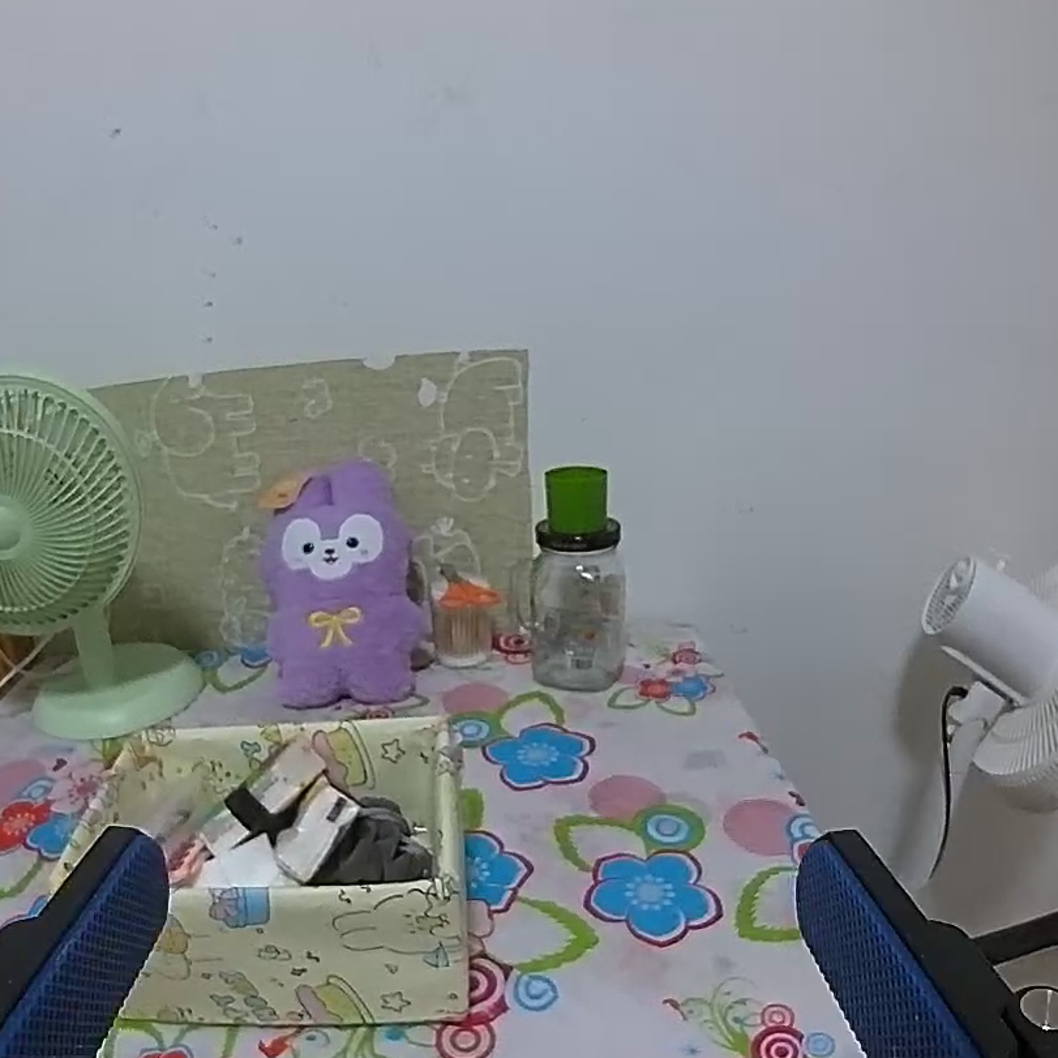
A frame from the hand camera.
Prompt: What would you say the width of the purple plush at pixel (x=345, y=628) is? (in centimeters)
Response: It's about 12.2 centimeters across.

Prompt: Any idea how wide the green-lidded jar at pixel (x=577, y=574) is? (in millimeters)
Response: Close to 79 millimeters.

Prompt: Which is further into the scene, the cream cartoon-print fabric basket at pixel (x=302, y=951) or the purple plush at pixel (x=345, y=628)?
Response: The purple plush, by depth.

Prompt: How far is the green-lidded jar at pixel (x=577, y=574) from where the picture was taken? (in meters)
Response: Depth: 0.656 meters.

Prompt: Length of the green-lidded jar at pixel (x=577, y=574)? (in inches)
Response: Maybe 7.5 inches.

